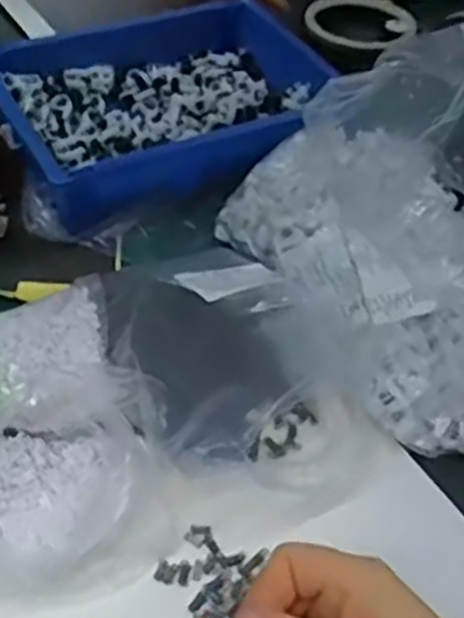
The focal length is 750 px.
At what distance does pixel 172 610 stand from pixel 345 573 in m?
0.112

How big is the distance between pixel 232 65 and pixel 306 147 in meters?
0.244

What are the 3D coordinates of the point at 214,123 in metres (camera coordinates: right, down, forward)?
(-0.017, -0.167, 0.676)

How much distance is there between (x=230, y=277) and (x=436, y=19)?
554 mm

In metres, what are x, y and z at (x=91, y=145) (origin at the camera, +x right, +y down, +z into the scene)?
(-0.125, -0.144, 0.652)

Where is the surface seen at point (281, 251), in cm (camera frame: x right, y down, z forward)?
(3.3, -4.0, 52.1)

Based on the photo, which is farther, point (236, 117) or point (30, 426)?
point (236, 117)

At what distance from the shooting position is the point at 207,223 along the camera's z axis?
64.6 centimetres

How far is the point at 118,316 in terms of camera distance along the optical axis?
0.485m

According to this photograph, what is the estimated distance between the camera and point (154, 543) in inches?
16.46

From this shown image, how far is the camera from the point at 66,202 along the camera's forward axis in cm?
59.6

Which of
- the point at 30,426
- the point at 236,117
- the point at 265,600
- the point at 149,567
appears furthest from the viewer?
the point at 236,117

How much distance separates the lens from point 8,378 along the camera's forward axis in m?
0.469

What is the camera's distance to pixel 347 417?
475mm

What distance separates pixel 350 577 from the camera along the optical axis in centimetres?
33.3

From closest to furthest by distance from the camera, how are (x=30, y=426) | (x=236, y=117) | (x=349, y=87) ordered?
(x=30, y=426) < (x=349, y=87) < (x=236, y=117)

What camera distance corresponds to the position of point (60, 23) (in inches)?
36.15

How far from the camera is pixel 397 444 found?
1.576ft

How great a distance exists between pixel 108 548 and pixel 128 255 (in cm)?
27.7

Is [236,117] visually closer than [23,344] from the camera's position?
No

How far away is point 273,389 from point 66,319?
0.472 feet

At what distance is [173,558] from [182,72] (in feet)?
1.676
